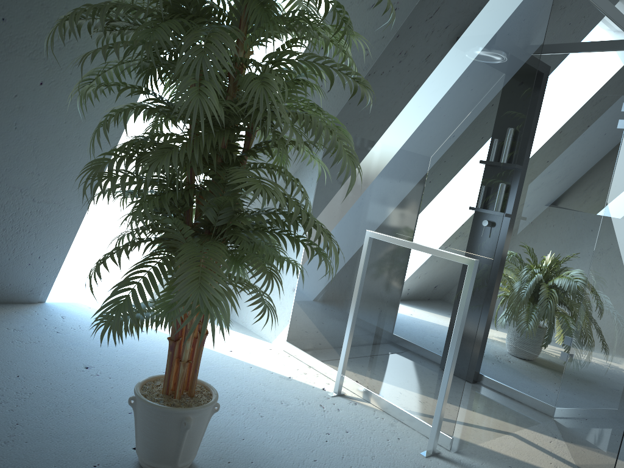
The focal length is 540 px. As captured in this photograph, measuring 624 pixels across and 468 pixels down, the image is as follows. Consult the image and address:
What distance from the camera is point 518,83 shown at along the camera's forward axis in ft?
7.47

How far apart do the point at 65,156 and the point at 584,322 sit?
2753 mm

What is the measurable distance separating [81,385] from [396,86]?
206 cm

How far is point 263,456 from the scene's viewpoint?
6.71 feet

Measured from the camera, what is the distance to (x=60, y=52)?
7.17 feet

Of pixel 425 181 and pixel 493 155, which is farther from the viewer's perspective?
pixel 425 181

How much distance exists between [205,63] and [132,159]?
361mm

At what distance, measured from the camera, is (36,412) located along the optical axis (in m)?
2.04

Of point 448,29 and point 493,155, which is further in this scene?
point 448,29

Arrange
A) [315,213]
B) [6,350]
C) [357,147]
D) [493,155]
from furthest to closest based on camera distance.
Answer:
[315,213] → [357,147] → [6,350] → [493,155]

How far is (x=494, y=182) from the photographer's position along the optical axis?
7.62 feet

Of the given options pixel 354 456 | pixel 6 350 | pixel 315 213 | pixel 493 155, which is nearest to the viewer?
pixel 354 456

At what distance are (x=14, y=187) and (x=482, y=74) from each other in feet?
7.38

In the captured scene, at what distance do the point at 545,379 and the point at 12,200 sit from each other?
301cm

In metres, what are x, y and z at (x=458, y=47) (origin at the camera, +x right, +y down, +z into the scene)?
(0.68, -0.87, 2.52)

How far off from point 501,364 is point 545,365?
0.27 m

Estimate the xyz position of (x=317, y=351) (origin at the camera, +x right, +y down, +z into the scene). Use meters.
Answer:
(0.03, 0.67, 3.08)

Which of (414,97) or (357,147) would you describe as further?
(357,147)

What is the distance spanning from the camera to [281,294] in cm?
336

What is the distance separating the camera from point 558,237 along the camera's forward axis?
3.10 m

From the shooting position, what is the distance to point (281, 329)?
3.33m

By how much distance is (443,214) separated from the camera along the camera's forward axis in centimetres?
250

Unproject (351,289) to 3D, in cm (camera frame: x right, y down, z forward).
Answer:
(22, 30, 291)
